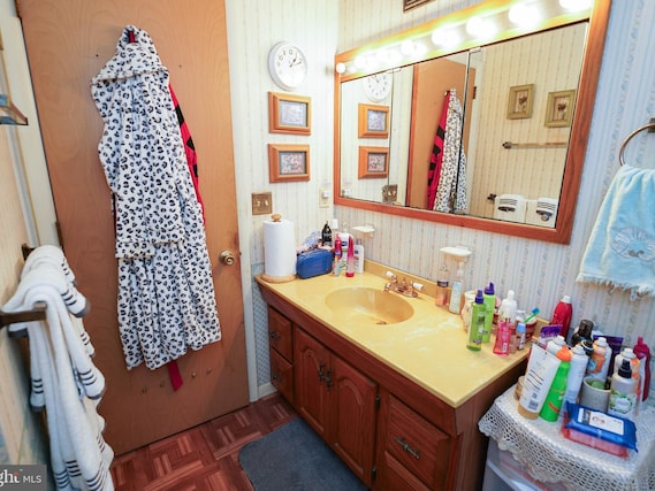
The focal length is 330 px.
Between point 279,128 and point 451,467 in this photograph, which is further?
point 279,128

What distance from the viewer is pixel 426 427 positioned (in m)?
1.09

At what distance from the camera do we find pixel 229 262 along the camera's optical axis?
1806 mm

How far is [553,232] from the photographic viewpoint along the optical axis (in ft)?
3.89

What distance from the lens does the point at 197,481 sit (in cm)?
160

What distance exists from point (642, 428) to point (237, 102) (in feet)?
6.71

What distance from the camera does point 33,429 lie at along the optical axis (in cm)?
78

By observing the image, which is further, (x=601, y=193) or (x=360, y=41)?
(x=360, y=41)

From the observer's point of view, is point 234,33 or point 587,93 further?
point 234,33

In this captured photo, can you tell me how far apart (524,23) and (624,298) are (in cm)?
103

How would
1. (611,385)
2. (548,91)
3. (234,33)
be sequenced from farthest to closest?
(234,33) > (548,91) > (611,385)

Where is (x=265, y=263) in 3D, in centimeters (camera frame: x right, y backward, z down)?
(-36, -192, 11)

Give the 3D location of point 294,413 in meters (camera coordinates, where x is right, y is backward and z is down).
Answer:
(-0.20, -2.03, 1.03)

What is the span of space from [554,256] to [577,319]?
234mm

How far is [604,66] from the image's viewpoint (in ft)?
3.38

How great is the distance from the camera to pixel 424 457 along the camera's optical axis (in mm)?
1124

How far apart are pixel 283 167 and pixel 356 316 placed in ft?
3.09

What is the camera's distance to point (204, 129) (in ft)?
5.35

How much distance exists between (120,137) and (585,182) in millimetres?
1777

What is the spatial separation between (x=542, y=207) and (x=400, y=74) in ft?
3.27

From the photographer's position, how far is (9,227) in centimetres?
89

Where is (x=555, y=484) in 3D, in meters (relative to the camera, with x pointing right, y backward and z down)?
(0.65, -0.93, 0.68)

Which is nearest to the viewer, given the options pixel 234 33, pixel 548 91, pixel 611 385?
pixel 611 385
